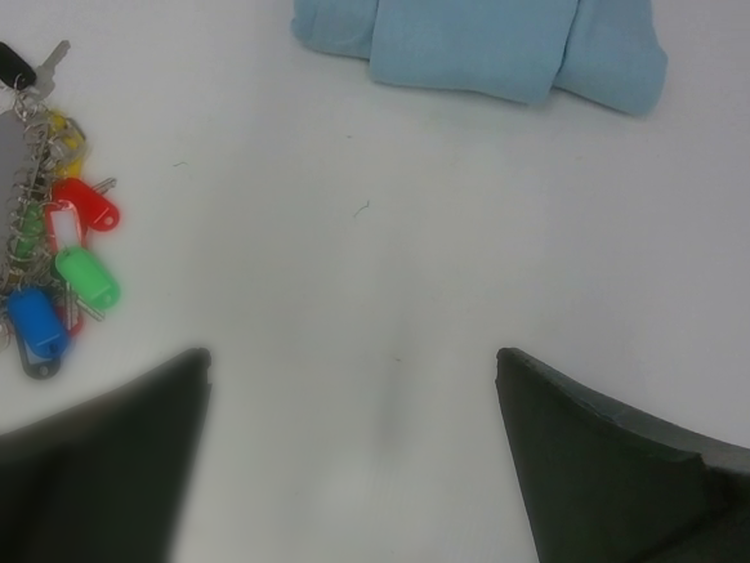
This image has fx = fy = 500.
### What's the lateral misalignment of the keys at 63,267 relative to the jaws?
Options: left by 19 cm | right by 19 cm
left by 19 cm

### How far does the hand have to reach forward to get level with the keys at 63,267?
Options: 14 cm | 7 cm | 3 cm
14 cm

